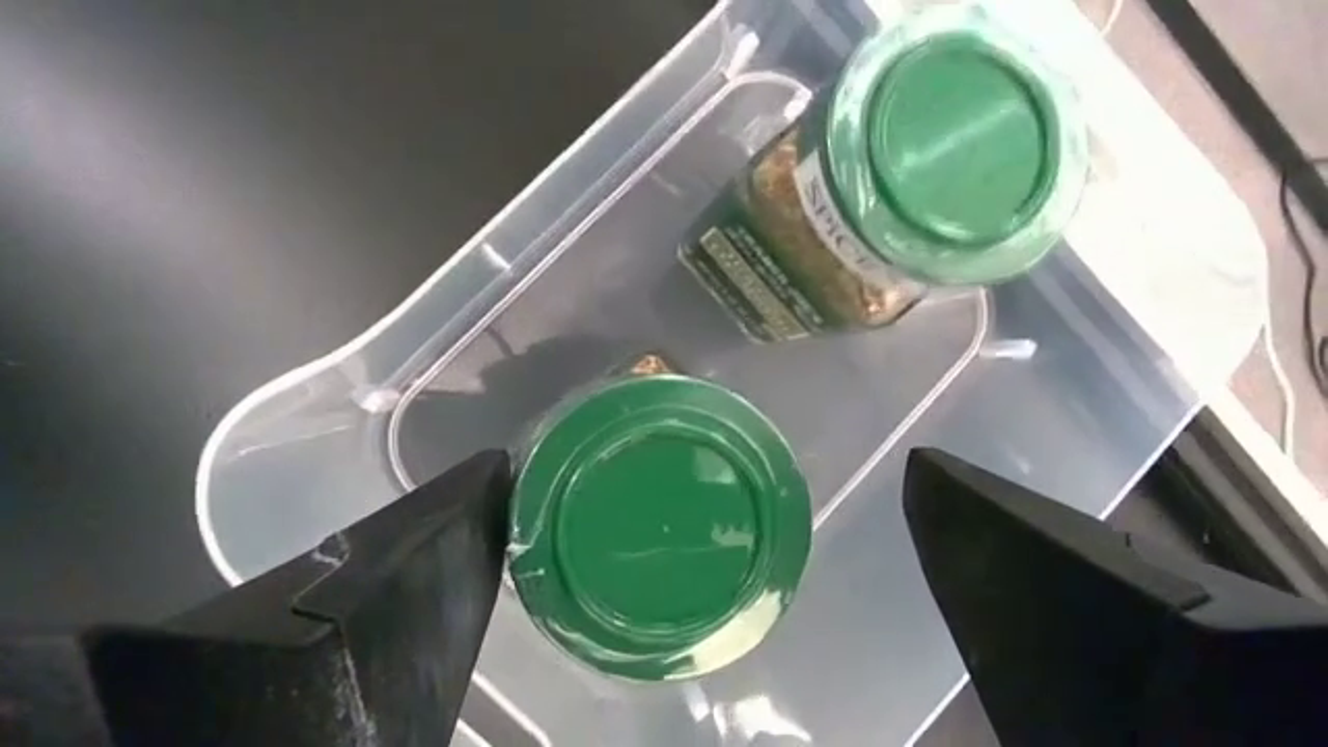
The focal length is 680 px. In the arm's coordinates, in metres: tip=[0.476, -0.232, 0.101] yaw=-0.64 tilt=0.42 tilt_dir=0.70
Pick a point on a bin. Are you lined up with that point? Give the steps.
Bin: at (1080, 395)
Spot straight below the gripper: (726, 485)
Gap right in the image ~ 0.135 m
Gap up in the image ~ 0.017 m
Image right, in the arm's axes = (cos(yaw), sin(yaw)) = (cos(-0.64), sin(-0.64)) = (0.802, -0.597)
Image up, in the arm's axes = (-sin(yaw), cos(yaw)) = (0.597, 0.802)
Move = gap right * image right + gap up * image up = 0.135 * (0.802, -0.597) + 0.017 * (0.597, 0.802) = (0.118, -0.067) m
New position = tip + move = (0.476, -0.232) + (0.118, -0.067) = (0.594, -0.299) m
Distance to move = sqrt(0.118**2 + (-0.067)**2) = 0.136 m
Lined up (within 0.02 m)? 0.136 >= 0.02, so no
